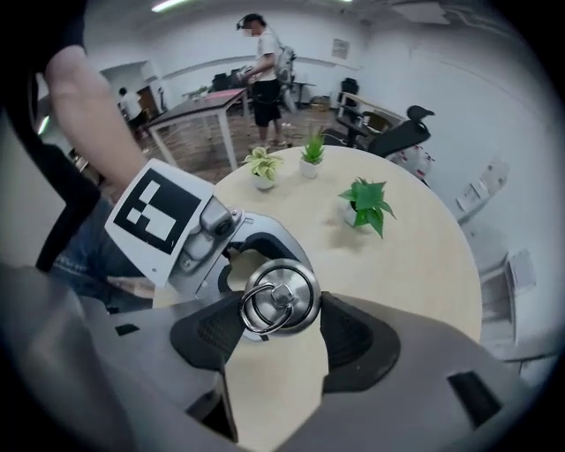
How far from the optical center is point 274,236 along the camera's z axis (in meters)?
0.155

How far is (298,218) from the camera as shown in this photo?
0.273m

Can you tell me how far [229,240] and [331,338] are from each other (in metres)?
0.126

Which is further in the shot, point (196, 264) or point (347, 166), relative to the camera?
point (347, 166)

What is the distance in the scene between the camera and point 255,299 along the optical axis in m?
0.103

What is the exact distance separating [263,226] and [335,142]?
1235 mm

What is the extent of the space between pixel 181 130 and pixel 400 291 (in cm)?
370.7

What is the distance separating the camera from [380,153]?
0.793 meters

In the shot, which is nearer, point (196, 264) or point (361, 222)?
point (196, 264)

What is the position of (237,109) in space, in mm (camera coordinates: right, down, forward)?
(-1133, -2903, 2535)

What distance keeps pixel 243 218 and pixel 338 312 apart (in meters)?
0.126

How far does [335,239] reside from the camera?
0.827 feet

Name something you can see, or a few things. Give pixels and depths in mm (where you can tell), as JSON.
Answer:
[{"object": "person", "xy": [263, 63]}, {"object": "steel lid", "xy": [281, 296], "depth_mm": 88}]

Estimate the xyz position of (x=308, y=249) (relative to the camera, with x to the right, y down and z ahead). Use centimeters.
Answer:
(4.5, 4.1, 24.1)

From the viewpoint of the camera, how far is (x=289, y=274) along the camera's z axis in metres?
0.102

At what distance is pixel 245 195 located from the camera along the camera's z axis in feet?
0.975

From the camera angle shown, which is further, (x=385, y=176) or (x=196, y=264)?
(x=385, y=176)

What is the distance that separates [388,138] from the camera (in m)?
0.794
